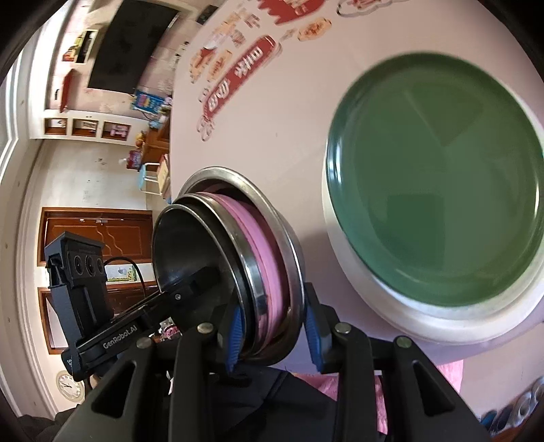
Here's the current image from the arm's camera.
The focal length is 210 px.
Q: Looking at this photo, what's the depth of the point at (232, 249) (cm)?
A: The point at (232, 249) sits about 10.0 centimeters away.
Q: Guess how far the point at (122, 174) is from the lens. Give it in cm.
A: About 287.5 centimeters.
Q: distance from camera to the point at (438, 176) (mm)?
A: Estimated at 93 millimeters.
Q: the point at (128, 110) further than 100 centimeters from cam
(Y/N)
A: Y
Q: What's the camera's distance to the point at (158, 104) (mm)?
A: About 1750 millimeters.
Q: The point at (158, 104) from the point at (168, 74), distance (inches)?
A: Best guess: 14.5 inches.
